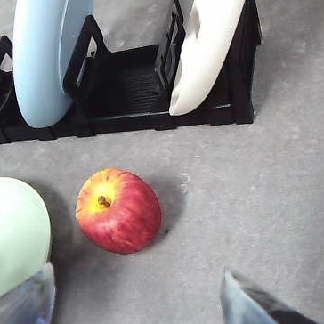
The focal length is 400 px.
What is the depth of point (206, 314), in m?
0.317
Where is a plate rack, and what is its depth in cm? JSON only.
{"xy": [123, 87], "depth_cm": 47.2}
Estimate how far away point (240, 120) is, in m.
0.388
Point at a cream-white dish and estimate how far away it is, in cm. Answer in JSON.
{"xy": [211, 42], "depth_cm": 28.5}
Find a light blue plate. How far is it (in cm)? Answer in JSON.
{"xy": [52, 51], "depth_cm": 35.4}
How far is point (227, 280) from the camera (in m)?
0.131
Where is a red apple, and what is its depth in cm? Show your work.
Position in the image: (117, 212)
Edges: (83, 184), (154, 238)
Span in pixels = √((154 - 83)² + (238 - 184)²) = 89 px
True span ≈ 7.6 cm
Depth = focal length · true span / span in pixels = 400 · 7.6 / 89 = 34.2 cm
